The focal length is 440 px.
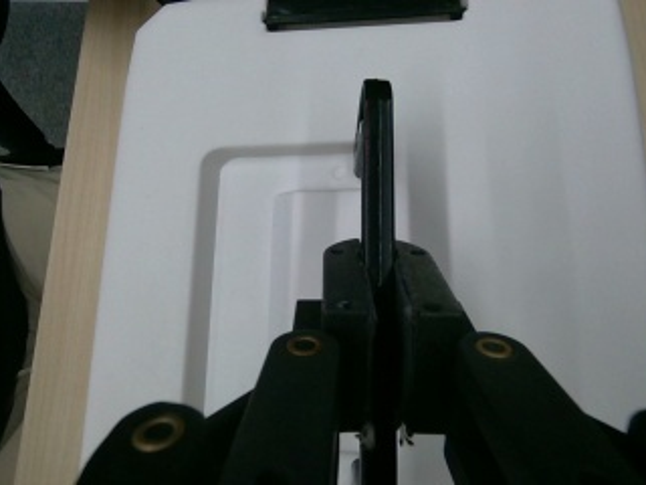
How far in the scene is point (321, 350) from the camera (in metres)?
0.07

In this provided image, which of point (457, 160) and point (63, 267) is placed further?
point (63, 267)

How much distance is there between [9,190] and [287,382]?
490 mm

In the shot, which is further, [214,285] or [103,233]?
[103,233]

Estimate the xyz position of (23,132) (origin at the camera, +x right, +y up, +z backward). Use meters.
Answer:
(-0.389, 0.143, -0.571)

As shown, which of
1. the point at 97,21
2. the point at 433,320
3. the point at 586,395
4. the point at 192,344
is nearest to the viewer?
the point at 433,320

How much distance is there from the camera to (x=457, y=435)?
0.233ft

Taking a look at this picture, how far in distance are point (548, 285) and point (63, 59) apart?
4.582 ft

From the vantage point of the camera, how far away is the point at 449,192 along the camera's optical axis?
144mm

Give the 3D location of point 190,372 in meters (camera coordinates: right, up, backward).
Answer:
(-0.042, -0.042, -0.141)

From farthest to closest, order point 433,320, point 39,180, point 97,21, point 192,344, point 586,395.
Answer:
1. point 39,180
2. point 97,21
3. point 192,344
4. point 586,395
5. point 433,320

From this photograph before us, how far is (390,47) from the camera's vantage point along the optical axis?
6.41 inches

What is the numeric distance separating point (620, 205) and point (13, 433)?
0.49 meters

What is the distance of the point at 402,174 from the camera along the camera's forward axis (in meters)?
0.15

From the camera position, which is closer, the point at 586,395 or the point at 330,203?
the point at 586,395

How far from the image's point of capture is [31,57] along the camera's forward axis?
119.4cm

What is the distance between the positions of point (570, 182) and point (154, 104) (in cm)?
14.9

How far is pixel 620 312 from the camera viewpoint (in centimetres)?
11.8

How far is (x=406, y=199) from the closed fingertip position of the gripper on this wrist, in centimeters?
4.5

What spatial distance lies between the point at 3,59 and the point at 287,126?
1421mm

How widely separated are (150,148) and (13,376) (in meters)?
0.36

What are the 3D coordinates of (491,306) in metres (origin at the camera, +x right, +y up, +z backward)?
(0.050, -0.019, -0.129)

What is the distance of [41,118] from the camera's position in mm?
1154

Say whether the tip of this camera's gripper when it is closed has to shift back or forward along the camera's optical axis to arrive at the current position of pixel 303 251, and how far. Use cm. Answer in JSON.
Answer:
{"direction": "forward", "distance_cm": 3.7}

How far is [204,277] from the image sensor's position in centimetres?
15.4

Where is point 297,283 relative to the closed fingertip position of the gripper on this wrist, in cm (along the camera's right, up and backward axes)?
(-1.9, -0.7, -3.4)

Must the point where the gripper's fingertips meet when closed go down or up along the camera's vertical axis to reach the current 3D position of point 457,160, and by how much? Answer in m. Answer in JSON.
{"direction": "up", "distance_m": 0.034}
